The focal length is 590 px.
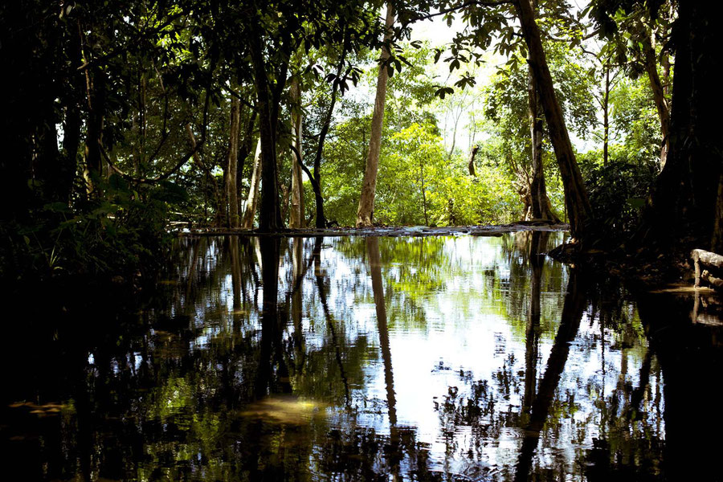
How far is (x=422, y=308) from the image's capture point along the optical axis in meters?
4.73

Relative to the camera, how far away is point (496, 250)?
1029 cm

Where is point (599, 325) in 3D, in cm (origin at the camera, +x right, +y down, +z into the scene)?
(164, 58, 409)

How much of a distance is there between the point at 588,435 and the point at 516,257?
22.6ft

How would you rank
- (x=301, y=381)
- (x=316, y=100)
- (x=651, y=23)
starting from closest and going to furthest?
1. (x=301, y=381)
2. (x=651, y=23)
3. (x=316, y=100)

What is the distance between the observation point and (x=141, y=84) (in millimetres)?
11820

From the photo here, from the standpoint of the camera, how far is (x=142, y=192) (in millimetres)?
7887

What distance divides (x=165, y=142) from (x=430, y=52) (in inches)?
511

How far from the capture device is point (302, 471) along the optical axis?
1844mm

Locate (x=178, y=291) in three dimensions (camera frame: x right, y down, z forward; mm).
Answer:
(-1746, 480, 5668)

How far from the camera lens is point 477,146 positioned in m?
28.2

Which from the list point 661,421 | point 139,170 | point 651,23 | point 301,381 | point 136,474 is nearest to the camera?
point 136,474

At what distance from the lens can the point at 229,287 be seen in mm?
5859

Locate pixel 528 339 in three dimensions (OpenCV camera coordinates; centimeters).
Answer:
(104, 61, 367)

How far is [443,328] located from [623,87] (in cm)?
2349

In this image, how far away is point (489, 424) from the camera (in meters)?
2.29

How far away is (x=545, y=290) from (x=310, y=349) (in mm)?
3044

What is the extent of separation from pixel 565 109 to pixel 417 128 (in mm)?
6558

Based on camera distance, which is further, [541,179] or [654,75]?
[541,179]

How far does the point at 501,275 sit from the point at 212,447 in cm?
524

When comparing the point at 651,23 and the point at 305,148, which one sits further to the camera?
the point at 305,148

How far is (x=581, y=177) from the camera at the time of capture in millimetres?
8320
